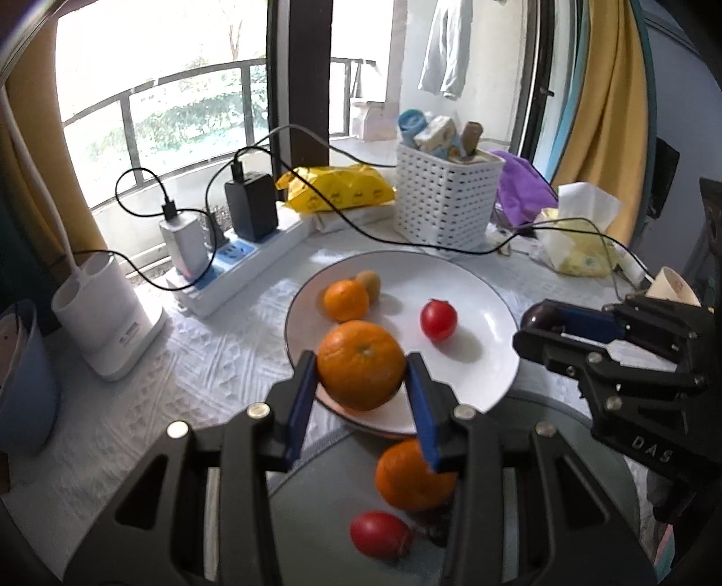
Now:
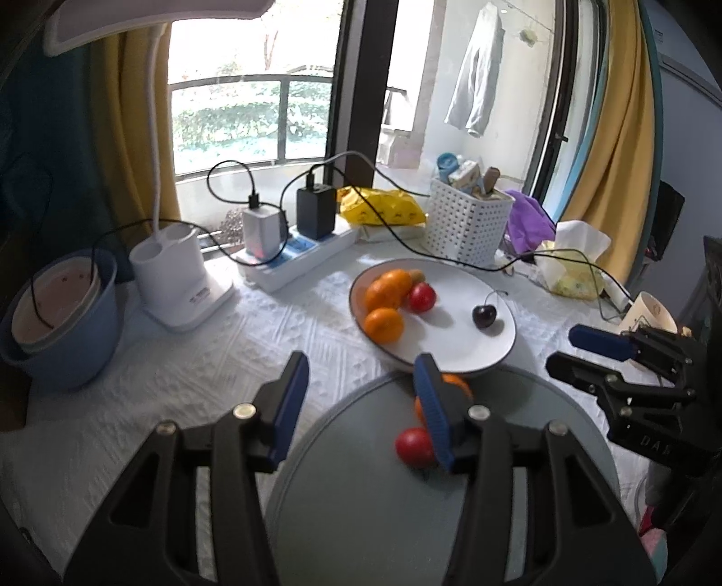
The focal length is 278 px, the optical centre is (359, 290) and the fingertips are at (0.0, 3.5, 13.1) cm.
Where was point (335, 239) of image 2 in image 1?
[281, 236]
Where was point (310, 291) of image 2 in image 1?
[249, 311]
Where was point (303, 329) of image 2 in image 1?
[239, 366]
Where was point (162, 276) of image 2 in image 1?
[85, 319]
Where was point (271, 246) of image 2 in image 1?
[197, 261]
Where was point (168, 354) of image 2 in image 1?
[105, 408]
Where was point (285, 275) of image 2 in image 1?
[217, 295]
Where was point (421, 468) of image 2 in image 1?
[386, 559]
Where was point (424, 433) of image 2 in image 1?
[386, 517]
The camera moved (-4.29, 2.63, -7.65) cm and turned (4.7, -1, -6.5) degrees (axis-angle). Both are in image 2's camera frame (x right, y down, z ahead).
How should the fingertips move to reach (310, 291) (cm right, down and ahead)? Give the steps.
Match in image 1: (249, 311)
Lens distortion: too large to triangulate
Depth: about 31.6 cm
Right of the camera = (x - centre x) * depth / focal length = (310 - 359) * 31.6 / 278 = -5.6 cm
Down from the camera = (y - centre y) * depth / focal length = (291 - 290) * 31.6 / 278 = 0.1 cm
From the fingertips = (right, down, depth) - fingertips = (-5.6, 0.1, 31.6) - (0.0, 3.5, 13.1) = (-5.6, -3.4, 18.5) cm
If I closed now, would that point be between the fingertips? no
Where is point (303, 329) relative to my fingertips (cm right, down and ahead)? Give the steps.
Match in image 1: (239, 366)
Lens distortion: too large to triangulate
Depth: about 27.0 cm
Right of the camera = (x - centre x) * depth / focal length = (303 - 359) * 27.0 / 278 = -5.4 cm
Down from the camera = (y - centre y) * depth / focal length = (329 - 290) * 27.0 / 278 = 3.8 cm
From the fingertips = (right, down, depth) - fingertips = (-5.4, 3.8, 27.0) - (0.0, 3.5, 13.1) = (-5.4, 0.3, 13.9) cm
If I closed now, would that point be between the fingertips? no
